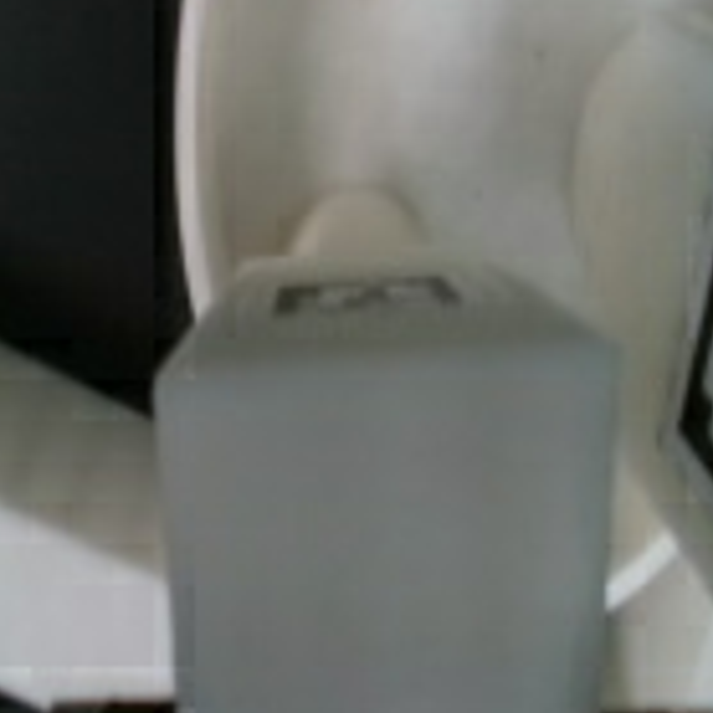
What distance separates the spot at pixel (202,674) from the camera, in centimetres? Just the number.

6.9

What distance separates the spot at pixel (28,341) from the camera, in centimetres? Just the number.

16.0

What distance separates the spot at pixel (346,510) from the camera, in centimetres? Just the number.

6.7

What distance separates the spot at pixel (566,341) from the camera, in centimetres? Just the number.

6.7

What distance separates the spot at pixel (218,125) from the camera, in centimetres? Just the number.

13.1

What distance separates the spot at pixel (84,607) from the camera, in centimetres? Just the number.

14.0

